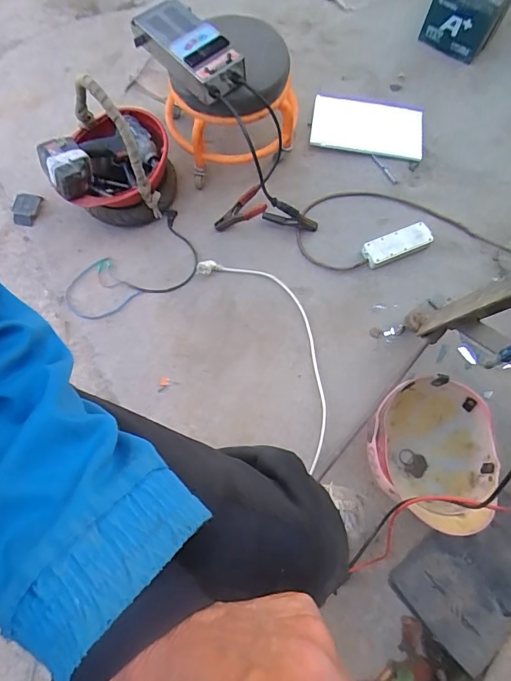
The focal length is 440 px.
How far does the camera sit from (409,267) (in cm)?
110.6

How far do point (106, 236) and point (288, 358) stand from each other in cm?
56.5

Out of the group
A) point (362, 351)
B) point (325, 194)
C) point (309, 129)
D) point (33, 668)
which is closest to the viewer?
point (33, 668)

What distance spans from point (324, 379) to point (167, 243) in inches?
20.68

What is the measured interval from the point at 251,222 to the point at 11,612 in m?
0.997

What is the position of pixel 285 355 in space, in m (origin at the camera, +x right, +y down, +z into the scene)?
(0.070, 0.035, 1.020)

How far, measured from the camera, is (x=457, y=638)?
2.609 ft

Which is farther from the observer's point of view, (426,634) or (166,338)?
(166,338)

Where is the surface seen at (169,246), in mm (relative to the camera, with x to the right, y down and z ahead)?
(-219, -239, 1117)

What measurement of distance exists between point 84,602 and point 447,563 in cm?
86.6

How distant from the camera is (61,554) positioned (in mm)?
203

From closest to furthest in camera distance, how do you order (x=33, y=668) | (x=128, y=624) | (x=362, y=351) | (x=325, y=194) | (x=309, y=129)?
1. (x=128, y=624)
2. (x=33, y=668)
3. (x=362, y=351)
4. (x=325, y=194)
5. (x=309, y=129)

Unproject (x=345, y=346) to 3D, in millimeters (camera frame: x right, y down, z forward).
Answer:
(212, 14, 1033)

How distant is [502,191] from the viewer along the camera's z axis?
124.0 cm

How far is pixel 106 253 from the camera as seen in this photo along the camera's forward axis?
1.092 m

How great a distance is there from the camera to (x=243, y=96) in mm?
1018

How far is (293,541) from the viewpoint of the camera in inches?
10.60

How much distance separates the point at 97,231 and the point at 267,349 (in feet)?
1.781

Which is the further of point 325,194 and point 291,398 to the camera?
point 325,194

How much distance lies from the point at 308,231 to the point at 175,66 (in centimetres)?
48.9

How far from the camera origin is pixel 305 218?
1.129m

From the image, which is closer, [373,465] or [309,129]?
[373,465]

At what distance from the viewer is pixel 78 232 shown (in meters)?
1.134
